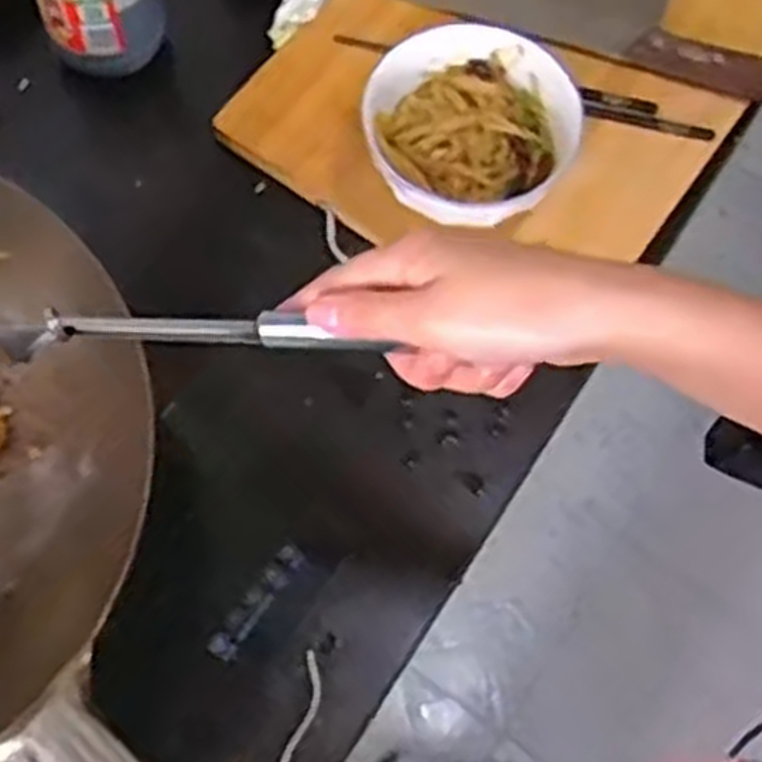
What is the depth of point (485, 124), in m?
0.684
